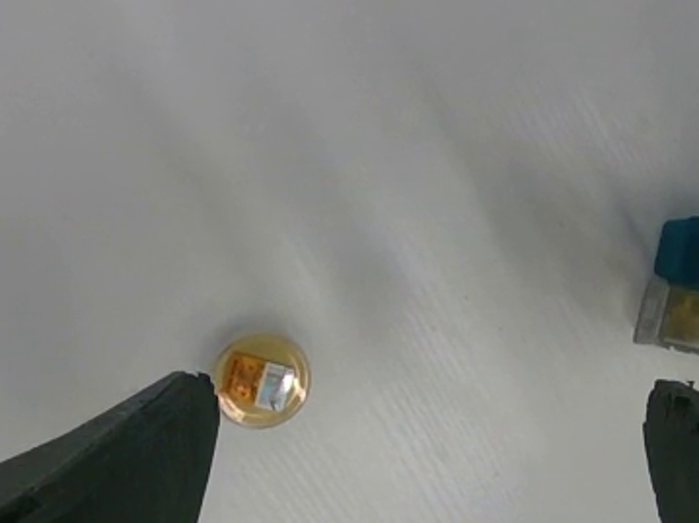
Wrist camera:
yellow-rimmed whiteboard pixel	no yellow-rimmed whiteboard in view
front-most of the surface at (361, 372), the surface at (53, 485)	the surface at (53, 485)
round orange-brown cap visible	yes
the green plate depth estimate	no green plate in this image
